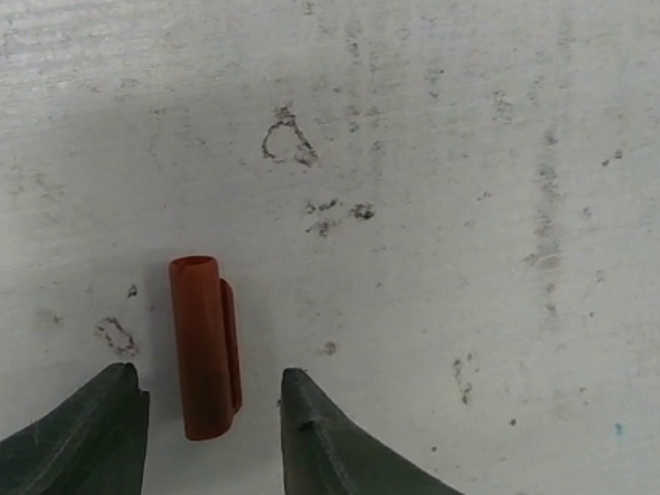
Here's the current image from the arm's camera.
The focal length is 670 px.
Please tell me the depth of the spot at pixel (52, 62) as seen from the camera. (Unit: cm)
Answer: 13.4cm or so.
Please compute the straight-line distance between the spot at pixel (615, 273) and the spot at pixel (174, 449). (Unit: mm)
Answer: It comes to 123mm.
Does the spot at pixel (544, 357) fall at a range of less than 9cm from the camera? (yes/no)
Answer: No
